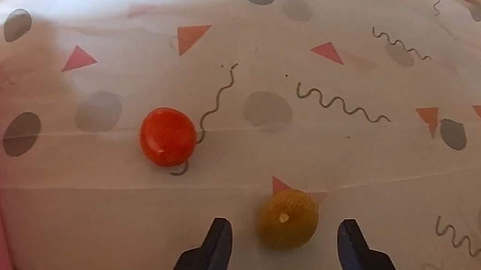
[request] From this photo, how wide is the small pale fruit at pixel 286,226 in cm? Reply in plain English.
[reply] Probably around 2.5cm.
